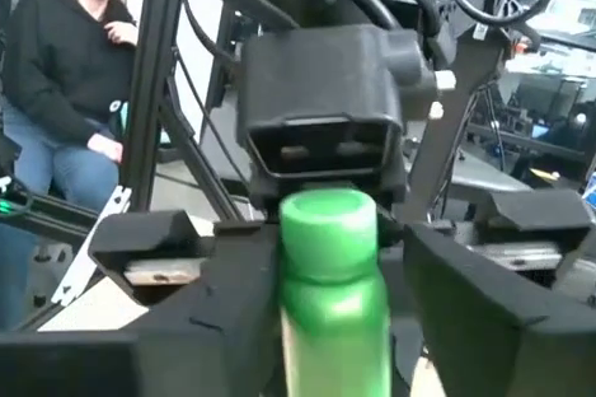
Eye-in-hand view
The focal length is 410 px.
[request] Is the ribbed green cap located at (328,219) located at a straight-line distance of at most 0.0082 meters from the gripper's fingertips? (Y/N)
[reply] N.
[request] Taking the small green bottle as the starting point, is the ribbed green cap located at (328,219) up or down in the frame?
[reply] up
